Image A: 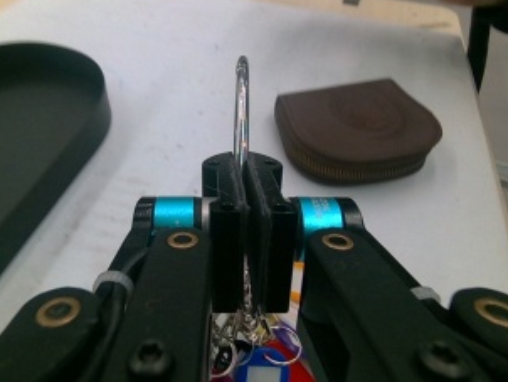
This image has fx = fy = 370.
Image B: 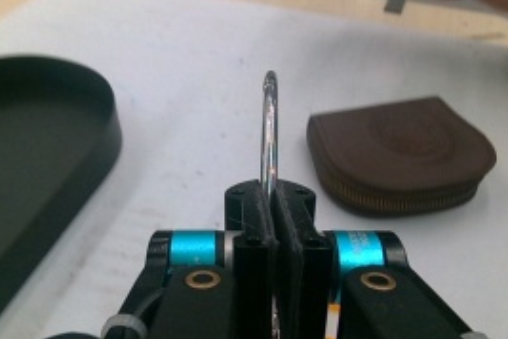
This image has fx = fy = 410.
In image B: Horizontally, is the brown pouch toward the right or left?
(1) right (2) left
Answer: (1) right
